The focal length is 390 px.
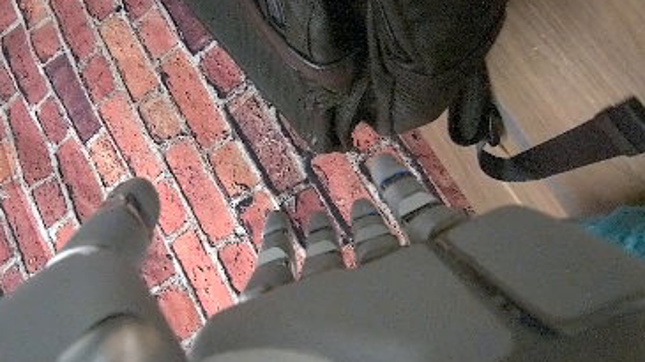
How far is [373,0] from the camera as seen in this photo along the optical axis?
0.544 ft

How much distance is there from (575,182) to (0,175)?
913 millimetres

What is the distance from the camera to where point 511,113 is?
0.367 m

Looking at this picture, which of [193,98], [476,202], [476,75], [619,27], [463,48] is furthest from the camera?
[193,98]

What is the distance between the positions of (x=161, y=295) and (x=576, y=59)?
62.9cm

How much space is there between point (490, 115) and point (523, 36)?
10.5 cm

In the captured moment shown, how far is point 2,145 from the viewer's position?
28.25 inches

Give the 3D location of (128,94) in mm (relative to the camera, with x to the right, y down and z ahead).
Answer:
(-368, -150, 690)

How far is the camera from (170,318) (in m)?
0.640

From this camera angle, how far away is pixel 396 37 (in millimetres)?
182

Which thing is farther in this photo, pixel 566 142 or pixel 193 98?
pixel 193 98

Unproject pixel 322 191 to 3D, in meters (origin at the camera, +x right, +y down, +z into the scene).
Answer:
(-0.005, 0.016, 0.638)

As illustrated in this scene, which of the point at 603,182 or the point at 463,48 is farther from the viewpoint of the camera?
the point at 603,182

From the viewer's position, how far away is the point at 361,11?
0.650 feet

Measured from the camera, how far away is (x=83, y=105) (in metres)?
0.703

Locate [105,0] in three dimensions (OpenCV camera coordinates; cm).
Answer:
(-44.2, -33.6, 73.2)

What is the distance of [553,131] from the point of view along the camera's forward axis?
327 mm

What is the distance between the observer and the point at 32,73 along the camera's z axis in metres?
0.729

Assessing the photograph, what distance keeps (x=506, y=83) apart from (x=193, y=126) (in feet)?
1.619

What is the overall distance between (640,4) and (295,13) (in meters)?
0.156

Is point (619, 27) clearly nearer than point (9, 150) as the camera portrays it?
Yes

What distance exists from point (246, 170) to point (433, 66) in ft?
1.601

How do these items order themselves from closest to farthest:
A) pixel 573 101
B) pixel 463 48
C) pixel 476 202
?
pixel 463 48, pixel 573 101, pixel 476 202
